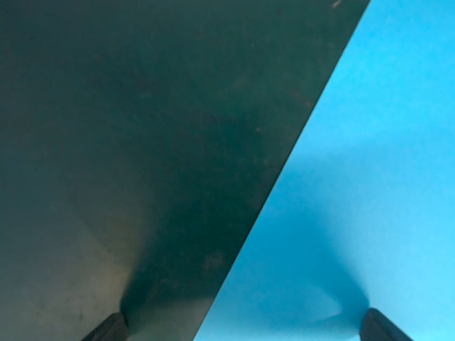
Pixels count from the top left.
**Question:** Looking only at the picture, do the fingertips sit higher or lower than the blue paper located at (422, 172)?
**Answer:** lower

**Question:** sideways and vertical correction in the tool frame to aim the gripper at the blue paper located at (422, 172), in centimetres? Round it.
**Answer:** 6 to the right / 5 up

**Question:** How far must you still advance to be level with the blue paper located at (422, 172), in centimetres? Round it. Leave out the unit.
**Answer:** 1

